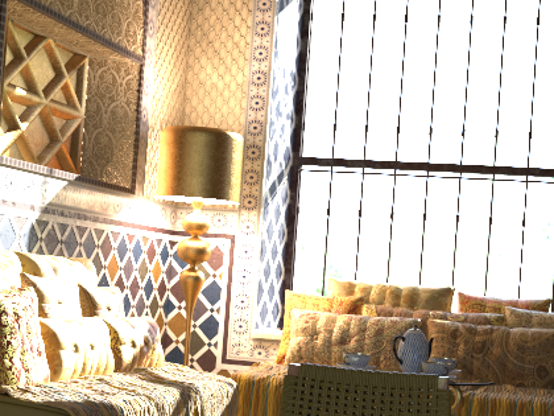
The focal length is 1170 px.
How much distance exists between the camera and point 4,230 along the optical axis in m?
8.27

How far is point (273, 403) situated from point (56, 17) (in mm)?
3480

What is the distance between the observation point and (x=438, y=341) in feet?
32.2

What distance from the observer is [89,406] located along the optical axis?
22.0 ft

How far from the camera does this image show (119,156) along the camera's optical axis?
10.2 m

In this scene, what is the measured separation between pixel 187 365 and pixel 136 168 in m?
1.79

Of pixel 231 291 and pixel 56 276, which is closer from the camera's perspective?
pixel 56 276

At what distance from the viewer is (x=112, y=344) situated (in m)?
8.33

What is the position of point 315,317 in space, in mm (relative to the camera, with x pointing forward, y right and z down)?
(10183, 342, 960)

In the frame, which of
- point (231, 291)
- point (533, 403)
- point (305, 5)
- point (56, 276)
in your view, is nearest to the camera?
point (56, 276)

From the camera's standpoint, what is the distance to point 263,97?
11.2 meters

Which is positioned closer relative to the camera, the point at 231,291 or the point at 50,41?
the point at 50,41

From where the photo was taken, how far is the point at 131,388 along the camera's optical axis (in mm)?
7575

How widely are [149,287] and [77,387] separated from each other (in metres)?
3.57

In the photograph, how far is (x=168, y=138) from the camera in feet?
33.8

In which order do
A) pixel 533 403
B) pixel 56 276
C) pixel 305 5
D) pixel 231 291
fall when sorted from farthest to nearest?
1. pixel 305 5
2. pixel 231 291
3. pixel 533 403
4. pixel 56 276

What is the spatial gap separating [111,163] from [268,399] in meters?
2.44

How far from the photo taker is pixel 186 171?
1015 centimetres

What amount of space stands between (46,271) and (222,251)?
10.1 ft

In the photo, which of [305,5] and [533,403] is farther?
[305,5]

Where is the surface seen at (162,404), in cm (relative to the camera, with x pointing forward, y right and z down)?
(763, -74, 129)

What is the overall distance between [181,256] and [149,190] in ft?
2.45

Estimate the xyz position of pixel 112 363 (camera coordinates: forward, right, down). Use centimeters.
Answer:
(815, -114, 109)
